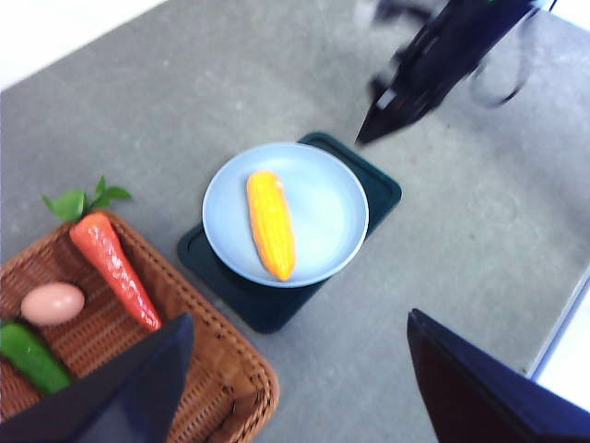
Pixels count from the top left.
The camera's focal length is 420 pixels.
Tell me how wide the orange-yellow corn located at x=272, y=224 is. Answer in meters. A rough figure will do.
0.05 m

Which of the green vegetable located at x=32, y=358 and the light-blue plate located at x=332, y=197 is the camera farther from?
The light-blue plate

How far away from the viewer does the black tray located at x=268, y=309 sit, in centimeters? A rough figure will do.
47 cm

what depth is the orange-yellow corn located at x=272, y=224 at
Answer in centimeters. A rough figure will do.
49 cm

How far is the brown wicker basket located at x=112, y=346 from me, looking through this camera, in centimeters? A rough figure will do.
44 cm

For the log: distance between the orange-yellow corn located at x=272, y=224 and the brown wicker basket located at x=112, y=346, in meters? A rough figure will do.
0.21 m

